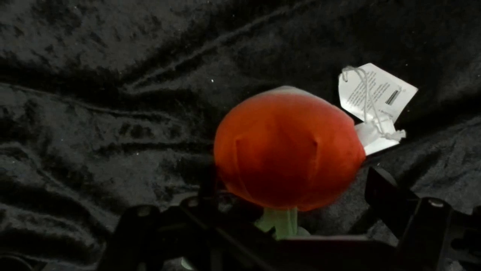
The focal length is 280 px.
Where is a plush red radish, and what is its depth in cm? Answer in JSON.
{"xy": [290, 151], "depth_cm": 13.1}
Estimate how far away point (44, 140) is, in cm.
20.9
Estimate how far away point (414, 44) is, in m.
0.18
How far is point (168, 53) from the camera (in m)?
0.18
